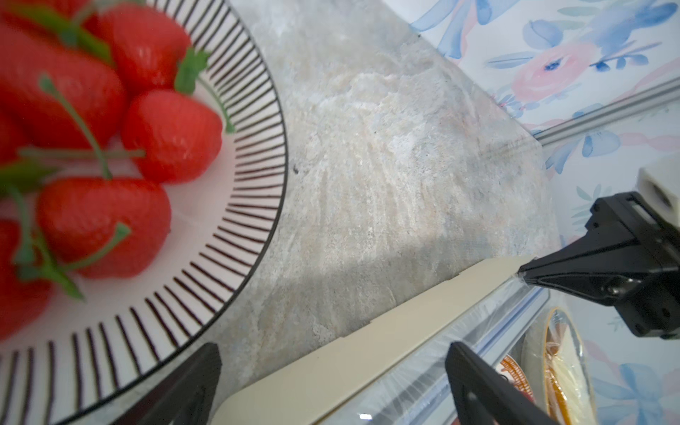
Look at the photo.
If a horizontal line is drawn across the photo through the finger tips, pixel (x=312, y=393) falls below it.
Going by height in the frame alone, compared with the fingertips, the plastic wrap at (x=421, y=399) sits lower.
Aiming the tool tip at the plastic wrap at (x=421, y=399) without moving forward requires 2 in to the right and 2 in down.
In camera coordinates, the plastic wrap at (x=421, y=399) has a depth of 5 in.
